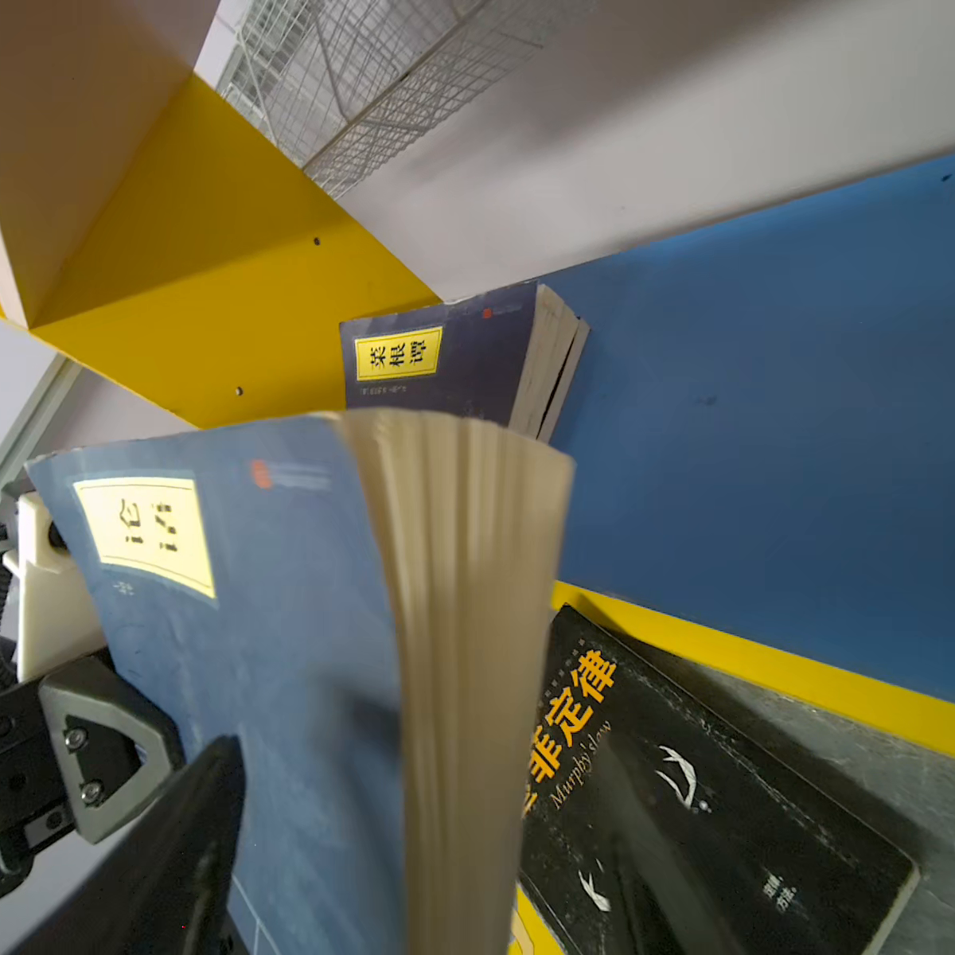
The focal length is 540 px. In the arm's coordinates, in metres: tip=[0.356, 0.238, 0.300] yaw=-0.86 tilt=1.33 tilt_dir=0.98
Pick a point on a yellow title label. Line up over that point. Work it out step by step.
Yellow title label: pixel (389, 356)
Where the gripper would land: (867, 894)
Offset right in the picture ≈ -0.112 m
Offset up in the picture ≈ 0.298 m
Picture right, in the arm's axes = (cos(yaw), sin(yaw)) = (cos(-0.86), sin(-0.86)) = (0.652, -0.758)
Picture up, in the arm's axes = (-sin(yaw), cos(yaw)) = (0.758, 0.652)
Move = offset right * picture right + offset up * picture up = -0.112 * (0.652, -0.758) + 0.298 * (0.758, 0.652) = (0.153, 0.279) m
Target = tip + move = (0.356, 0.238) + (0.153, 0.279) = (0.509, 0.517) m
Length of the move = sqrt(0.153^2 + 0.279^2) = 0.318 m
Lined up already (within 0.02 m)? 0.318 >= 0.02, so no
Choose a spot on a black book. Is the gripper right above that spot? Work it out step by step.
Black book: pixel (719, 837)
Where the gripper would land: (867, 894)
Offset right in the picture ≈ -0.053 m
Offset up in the picture ≈ 0.026 m
Picture right, in the arm's axes = (cos(yaw), sin(yaw)) = (cos(-0.86), sin(-0.86)) = (0.652, -0.758)
Picture up, in the arm's axes = (-sin(yaw), cos(yaw)) = (0.758, 0.652)
Move = offset right * picture right + offset up * picture up = -0.053 * (0.652, -0.758) + 0.026 * (0.758, 0.652) = (-0.015, 0.057) m
Target = tip + move = (0.356, 0.238) + (-0.015, 0.057) = (0.341, 0.295) m
Length of the move = sqrt((-0.015)^2 + 0.057^2) = 0.059 m
Lined up (within 0.02 m)? 0.059 >= 0.02, so no
